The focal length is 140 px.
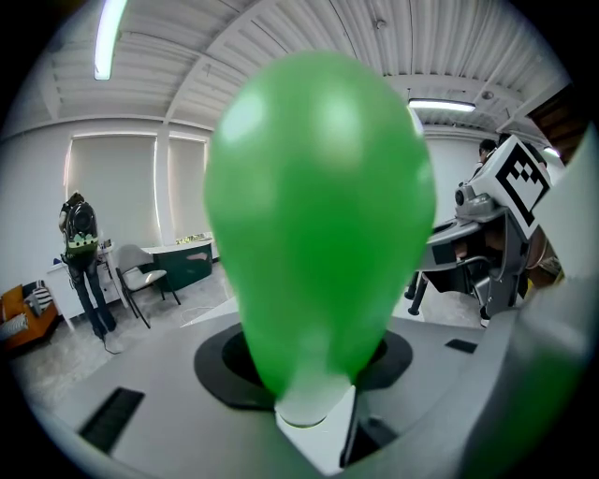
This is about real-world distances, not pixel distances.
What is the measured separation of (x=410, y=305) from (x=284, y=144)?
61.4 cm

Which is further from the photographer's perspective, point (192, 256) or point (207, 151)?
point (207, 151)

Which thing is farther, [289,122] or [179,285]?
[179,285]

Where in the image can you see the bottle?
[318, 225]

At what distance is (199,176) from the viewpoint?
223.9cm

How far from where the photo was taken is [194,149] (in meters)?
2.041

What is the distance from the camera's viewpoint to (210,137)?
7.153 feet

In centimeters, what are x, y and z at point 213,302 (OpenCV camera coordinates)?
(-94.2, 71.2, 133.6)

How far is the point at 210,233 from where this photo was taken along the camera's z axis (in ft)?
8.419

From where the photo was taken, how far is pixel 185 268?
1576 millimetres

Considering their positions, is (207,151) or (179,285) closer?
(179,285)

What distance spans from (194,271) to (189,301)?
0.537 m

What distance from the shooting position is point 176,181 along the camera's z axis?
1.889m

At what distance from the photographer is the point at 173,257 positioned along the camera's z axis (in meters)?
1.400

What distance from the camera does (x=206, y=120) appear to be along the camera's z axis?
1.835 m

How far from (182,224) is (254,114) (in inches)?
111.98

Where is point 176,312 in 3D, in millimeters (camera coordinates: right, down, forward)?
(-1280, 780, 1087)

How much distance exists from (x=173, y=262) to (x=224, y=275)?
75.0 centimetres
